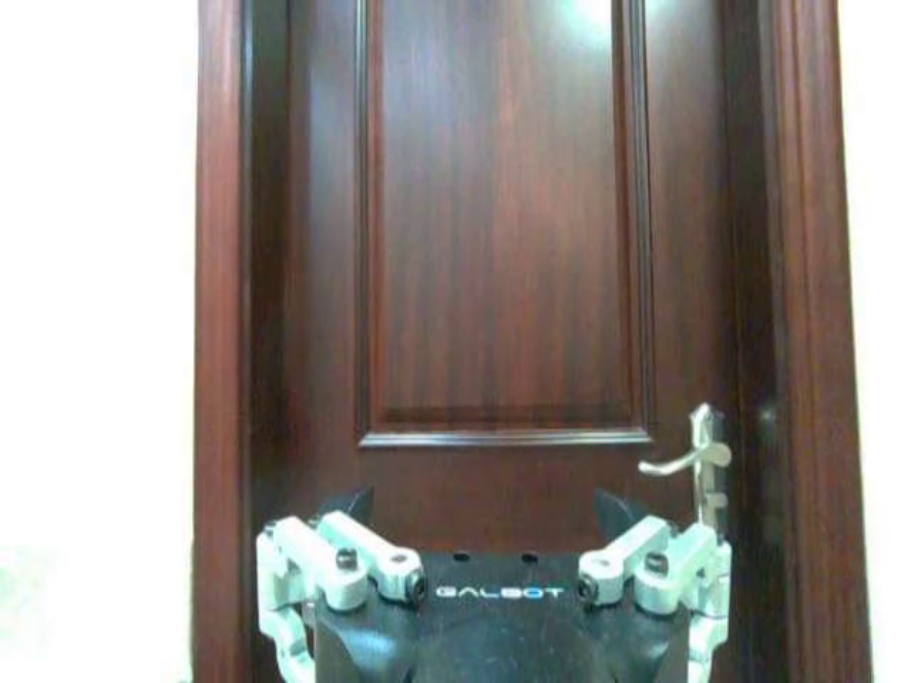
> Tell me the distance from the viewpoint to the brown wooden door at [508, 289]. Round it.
27 in or so.
